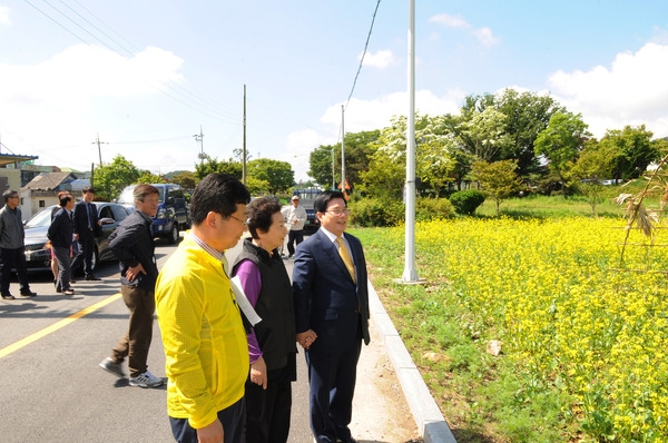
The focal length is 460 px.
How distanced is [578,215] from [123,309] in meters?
26.2

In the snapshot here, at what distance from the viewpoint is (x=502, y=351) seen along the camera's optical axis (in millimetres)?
4855

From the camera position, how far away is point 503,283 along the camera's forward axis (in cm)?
705

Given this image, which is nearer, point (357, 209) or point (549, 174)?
point (357, 209)

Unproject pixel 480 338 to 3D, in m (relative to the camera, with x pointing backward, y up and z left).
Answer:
(-5.23, -1.35, -1.68)

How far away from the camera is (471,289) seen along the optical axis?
6.89 meters

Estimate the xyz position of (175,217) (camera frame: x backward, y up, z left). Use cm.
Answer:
(-1616, 14, 563)

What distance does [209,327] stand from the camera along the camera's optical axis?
1809 mm

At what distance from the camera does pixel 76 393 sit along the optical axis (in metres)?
4.07

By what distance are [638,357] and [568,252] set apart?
650 centimetres

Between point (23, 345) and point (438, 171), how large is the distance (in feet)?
105

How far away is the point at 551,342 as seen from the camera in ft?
15.4

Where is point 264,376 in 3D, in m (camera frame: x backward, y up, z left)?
(-2.49, -0.85, 0.38)

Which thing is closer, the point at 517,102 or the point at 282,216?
the point at 282,216

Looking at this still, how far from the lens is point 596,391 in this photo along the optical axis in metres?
3.54

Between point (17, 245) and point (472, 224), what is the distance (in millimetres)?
14017

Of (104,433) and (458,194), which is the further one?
(458,194)

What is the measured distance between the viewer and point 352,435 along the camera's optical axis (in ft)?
11.4

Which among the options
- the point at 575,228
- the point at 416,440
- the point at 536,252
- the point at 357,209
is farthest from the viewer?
the point at 357,209

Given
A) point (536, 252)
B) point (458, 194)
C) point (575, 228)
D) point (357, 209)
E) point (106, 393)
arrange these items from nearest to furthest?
point (106, 393) < point (536, 252) < point (575, 228) < point (357, 209) < point (458, 194)

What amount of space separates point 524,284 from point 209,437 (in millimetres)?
5899

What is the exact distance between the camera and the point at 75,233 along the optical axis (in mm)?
9180

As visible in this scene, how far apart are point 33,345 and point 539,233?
40.9 ft
